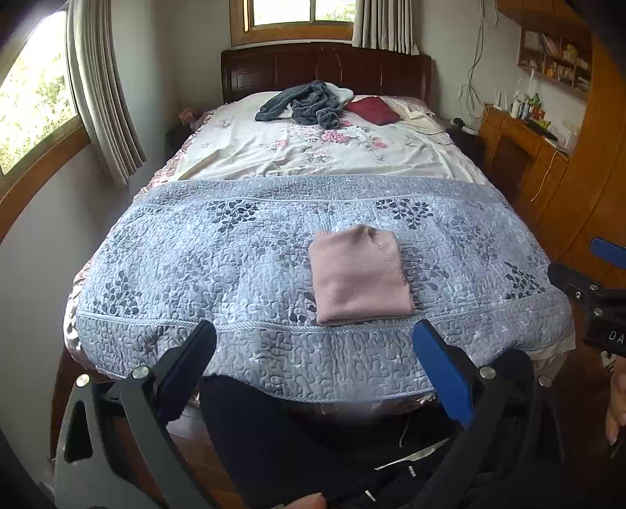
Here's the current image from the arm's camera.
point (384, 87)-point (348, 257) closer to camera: point (348, 257)
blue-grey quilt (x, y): (195, 266)
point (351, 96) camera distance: 58.4 in
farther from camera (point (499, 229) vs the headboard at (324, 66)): the headboard at (324, 66)
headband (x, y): no headband visible
